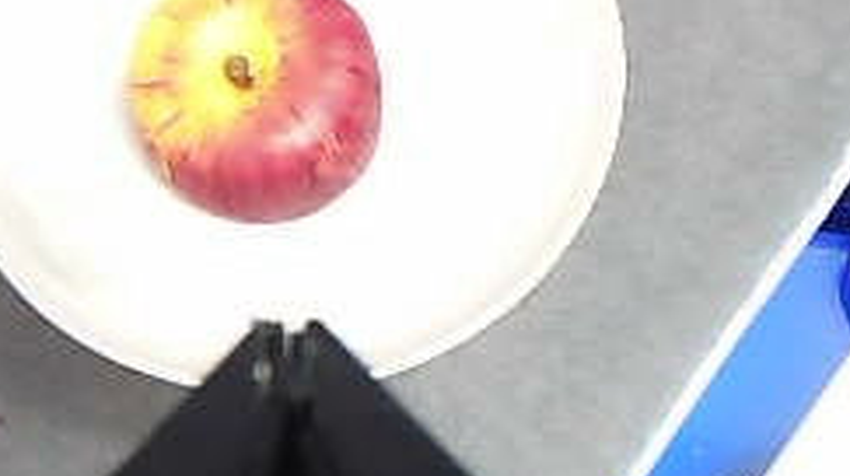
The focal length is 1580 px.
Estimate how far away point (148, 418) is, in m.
0.447
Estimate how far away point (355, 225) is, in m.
0.455
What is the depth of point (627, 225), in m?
0.461
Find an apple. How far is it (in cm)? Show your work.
Location: (250, 64)
Opposite edges: (127, 92), (379, 92)
Apparent size = 379 - 127 = 252 px
Physical size ~ 7.2 cm
Distance from the camera = focal length * physical size / apparent size = 1580 * 7.2 / 252 = 45.1 cm
